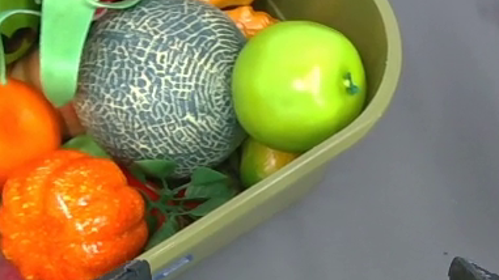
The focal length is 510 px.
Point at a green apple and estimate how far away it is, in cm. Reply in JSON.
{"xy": [297, 73], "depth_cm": 28.1}
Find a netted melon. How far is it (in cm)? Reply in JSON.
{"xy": [155, 73], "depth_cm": 28.8}
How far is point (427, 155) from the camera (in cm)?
46.0
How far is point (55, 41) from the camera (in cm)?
27.5
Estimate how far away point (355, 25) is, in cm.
32.0
